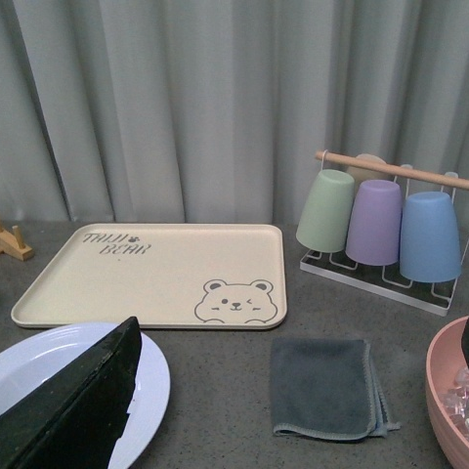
- Is the fingertip distance to the plate at x=18, y=362 shorter than 800mm?
- yes
